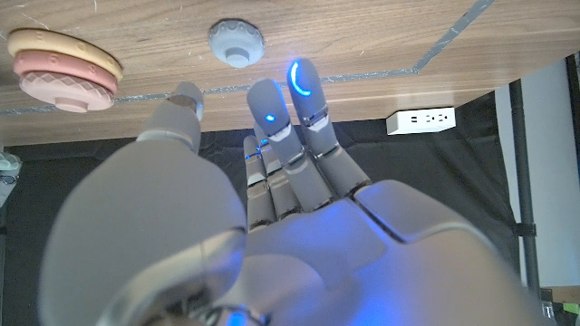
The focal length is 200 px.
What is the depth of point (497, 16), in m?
0.221
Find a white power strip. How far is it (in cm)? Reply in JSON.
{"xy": [418, 118], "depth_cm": 51.0}
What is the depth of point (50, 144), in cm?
66.7
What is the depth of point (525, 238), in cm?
45.7
